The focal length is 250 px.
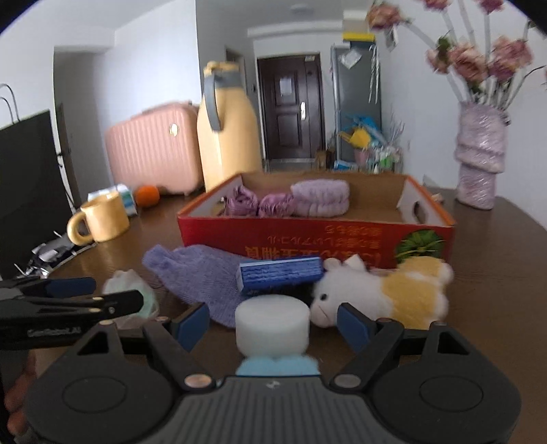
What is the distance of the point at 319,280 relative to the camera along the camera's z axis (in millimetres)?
224

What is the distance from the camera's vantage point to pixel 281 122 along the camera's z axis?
4.31 m

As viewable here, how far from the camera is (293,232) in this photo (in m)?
0.27

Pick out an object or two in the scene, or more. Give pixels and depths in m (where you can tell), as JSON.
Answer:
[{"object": "white foam cylinder", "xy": [272, 323], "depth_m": 0.178}, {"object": "box", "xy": [318, 239], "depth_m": 0.264}, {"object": "mesh puff", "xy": [149, 298]}, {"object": "plush toy", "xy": [386, 292], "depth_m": 0.177}]

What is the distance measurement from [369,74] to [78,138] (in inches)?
166.83

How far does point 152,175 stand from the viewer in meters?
0.60

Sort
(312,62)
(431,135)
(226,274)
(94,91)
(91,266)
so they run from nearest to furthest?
(226,274)
(91,266)
(431,135)
(94,91)
(312,62)

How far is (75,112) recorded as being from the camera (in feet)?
8.62

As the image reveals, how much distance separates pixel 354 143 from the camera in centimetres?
248.1

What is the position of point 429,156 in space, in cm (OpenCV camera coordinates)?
(90.1, -52.6, 122.1)

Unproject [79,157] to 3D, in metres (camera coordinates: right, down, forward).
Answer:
(-3.152, -1.433, 3.029)

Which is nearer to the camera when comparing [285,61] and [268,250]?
[268,250]

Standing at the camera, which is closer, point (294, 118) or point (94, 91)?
point (94, 91)

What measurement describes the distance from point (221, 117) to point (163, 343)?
1.593 ft

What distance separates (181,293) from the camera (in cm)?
23.7

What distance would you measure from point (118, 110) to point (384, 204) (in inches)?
140.74

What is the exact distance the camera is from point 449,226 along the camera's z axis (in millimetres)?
220

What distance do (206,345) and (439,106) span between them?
1.46 m
